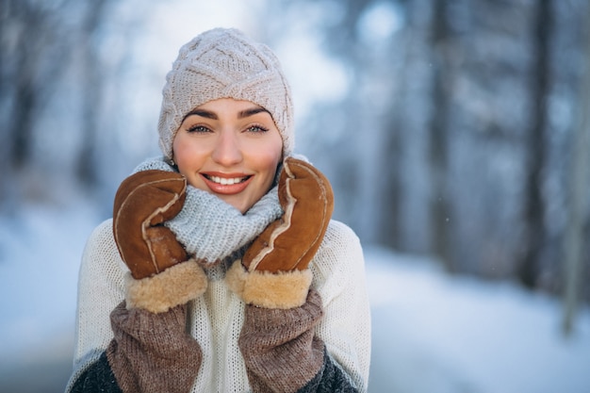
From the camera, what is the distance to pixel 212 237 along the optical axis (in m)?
1.55

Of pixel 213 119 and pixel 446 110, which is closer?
pixel 213 119

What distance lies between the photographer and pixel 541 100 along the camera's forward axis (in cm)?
631

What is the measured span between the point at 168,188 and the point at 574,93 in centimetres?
655

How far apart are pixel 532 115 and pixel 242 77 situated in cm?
562

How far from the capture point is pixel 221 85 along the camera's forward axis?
1723 millimetres

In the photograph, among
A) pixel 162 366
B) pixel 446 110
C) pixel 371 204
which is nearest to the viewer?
pixel 162 366

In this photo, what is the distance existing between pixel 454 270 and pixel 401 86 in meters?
3.78

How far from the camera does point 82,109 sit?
11.6 metres

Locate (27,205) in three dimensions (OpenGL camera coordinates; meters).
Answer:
(-4.87, -0.17, -9.35)

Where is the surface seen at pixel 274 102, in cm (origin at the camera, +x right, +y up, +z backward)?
(-7, 33, -182)

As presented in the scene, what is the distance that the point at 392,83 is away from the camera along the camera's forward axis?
1155 centimetres

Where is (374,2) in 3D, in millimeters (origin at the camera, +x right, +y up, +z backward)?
(1494, 3642, -9633)

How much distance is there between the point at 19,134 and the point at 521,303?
873cm

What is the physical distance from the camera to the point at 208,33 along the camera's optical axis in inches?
75.4

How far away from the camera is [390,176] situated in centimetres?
1159

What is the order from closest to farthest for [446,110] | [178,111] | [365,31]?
1. [178,111]
2. [446,110]
3. [365,31]

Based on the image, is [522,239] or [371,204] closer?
[522,239]

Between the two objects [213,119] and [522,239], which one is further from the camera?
[522,239]

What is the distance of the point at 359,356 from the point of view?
5.84 feet

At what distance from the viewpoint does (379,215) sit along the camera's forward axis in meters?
15.7

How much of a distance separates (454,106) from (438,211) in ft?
6.16

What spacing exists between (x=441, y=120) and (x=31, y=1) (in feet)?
22.5
